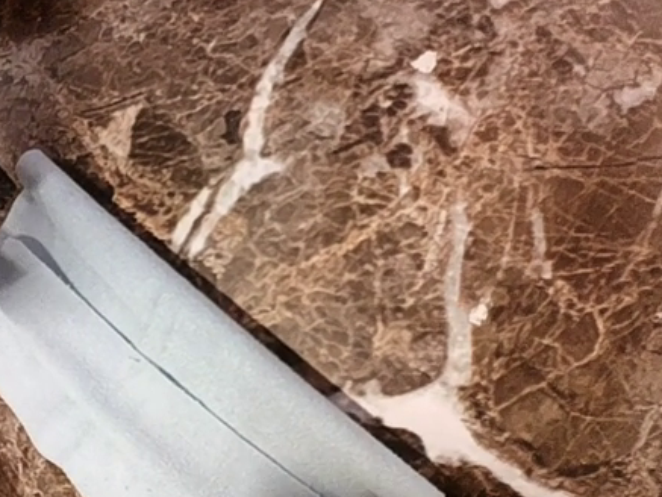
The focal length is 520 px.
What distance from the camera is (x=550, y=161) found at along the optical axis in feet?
0.332

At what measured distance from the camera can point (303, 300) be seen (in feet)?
0.359

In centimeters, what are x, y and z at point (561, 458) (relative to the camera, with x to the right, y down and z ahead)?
(4.8, 4.1, 9.3)

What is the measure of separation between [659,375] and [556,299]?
1.11 inches

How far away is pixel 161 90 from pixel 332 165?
0.168ft

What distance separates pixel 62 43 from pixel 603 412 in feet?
0.568

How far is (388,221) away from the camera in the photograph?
0.107 metres

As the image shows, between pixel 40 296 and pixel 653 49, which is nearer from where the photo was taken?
pixel 653 49

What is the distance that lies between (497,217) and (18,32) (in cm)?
15.9

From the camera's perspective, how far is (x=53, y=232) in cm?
12.4

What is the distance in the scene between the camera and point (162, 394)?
112 mm

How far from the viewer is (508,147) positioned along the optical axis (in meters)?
0.103

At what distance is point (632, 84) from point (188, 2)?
0.112 meters

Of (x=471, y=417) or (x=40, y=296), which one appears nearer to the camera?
(x=471, y=417)

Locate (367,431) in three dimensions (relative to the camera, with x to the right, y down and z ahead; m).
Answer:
(0.008, 0.037, 0.103)

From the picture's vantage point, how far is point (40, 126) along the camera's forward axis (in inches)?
5.29

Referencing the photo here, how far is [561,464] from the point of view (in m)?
0.093

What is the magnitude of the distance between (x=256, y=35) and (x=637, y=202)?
9.5 cm

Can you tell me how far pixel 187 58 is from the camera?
0.408 feet

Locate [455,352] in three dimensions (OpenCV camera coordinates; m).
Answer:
(0.025, 0.020, 0.101)
